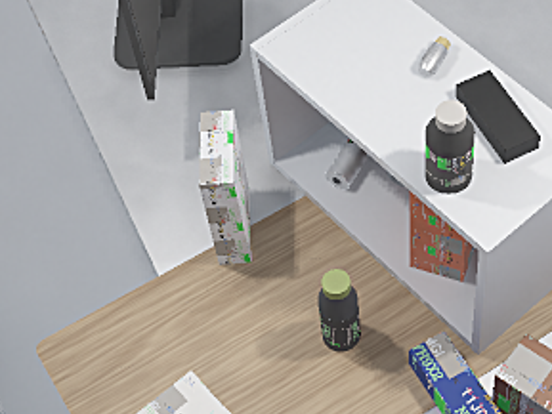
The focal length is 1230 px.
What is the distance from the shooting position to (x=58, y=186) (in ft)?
8.381

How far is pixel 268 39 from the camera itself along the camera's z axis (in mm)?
1365

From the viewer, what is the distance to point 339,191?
59.06 inches

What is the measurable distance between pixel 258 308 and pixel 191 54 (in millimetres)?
395

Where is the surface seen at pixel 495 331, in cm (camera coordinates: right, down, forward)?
(24.5, 13.9, 136.2)

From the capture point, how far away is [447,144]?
3.828ft

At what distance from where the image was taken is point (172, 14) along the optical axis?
5.518 feet

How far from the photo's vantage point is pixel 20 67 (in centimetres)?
273.9

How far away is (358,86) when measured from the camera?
1.317m

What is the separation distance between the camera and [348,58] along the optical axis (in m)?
1.341

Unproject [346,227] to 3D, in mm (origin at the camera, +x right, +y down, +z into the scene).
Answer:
(85, 25, 1470)

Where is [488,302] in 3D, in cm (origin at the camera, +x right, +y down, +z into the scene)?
(22.3, 10.1, 128.2)

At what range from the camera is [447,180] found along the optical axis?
3.970 ft
